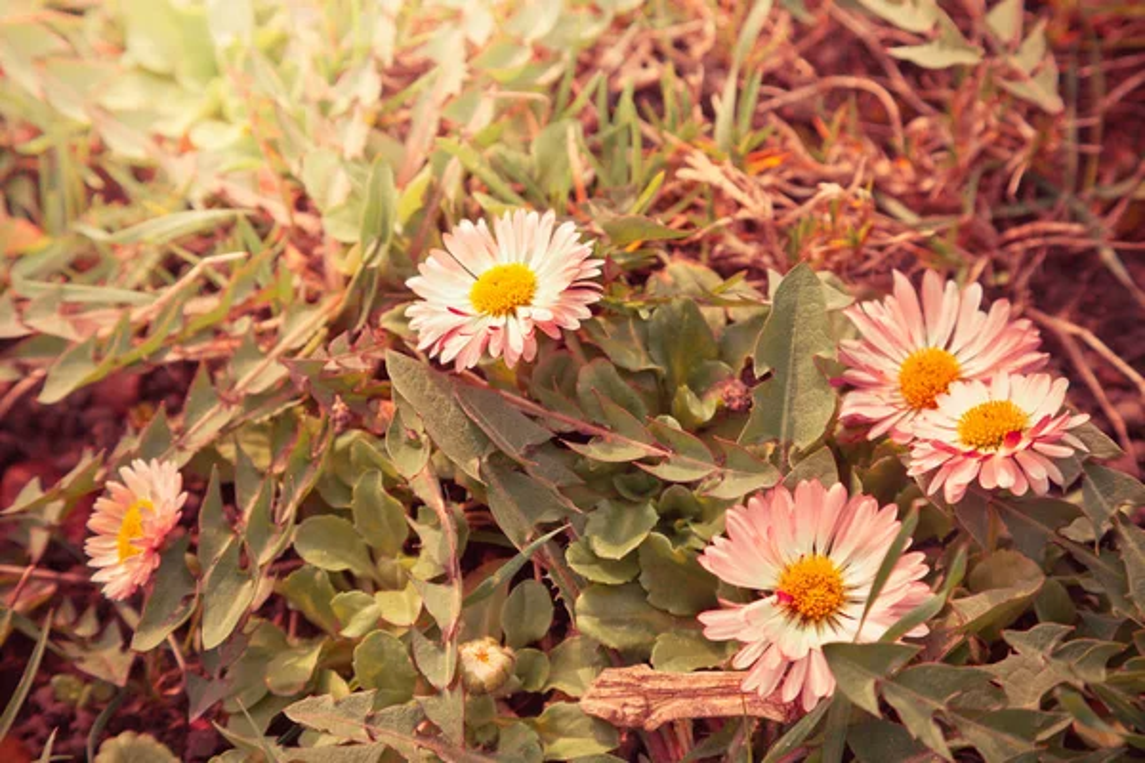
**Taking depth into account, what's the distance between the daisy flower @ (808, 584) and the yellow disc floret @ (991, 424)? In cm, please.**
3.2 centimetres.

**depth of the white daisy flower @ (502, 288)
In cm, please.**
22.0 centimetres.

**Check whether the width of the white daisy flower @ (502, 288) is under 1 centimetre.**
Nope.

